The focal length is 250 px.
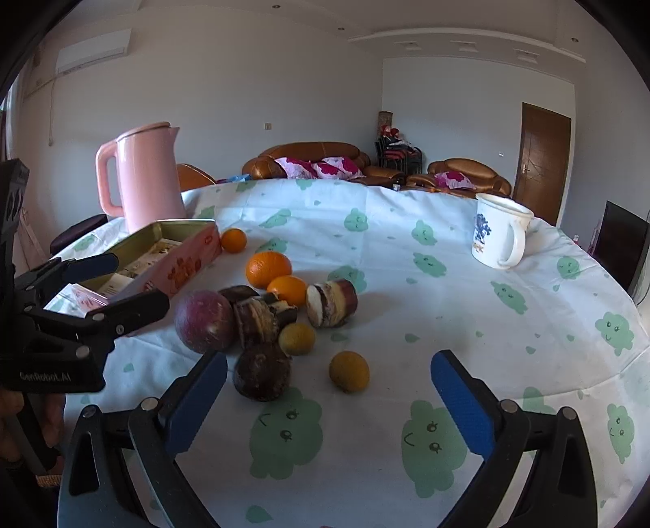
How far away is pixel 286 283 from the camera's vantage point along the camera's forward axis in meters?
0.222

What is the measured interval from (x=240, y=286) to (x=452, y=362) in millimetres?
192

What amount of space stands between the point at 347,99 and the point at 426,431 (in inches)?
171.22

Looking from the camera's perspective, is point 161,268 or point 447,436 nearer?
point 447,436

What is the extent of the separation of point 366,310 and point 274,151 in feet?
9.488

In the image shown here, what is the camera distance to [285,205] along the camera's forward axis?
46.9 cm

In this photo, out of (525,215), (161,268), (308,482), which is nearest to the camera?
(308,482)

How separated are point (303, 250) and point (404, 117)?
15.283ft

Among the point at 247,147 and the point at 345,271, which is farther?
the point at 247,147

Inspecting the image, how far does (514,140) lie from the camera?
2616mm

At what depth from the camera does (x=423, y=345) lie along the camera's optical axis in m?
0.195

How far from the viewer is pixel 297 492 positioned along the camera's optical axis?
9.8cm

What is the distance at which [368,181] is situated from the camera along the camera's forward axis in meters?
2.927

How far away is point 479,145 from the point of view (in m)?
3.053

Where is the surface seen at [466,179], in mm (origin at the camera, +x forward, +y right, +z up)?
(2876, 1914, 1387)

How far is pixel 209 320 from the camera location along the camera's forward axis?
160mm

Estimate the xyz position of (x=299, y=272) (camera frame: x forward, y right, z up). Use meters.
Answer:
(0.293, -0.034, 0.008)

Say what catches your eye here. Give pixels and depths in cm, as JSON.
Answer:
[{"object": "cloth", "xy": [406, 284], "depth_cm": 27.1}]
